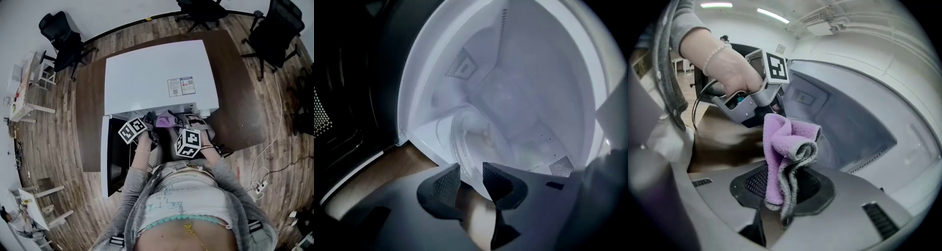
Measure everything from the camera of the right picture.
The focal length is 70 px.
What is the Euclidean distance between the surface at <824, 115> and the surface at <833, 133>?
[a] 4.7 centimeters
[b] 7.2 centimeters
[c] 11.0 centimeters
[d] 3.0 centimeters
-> c
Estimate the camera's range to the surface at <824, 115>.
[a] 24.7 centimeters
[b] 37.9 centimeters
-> b
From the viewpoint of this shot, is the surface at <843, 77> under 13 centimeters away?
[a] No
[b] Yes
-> b
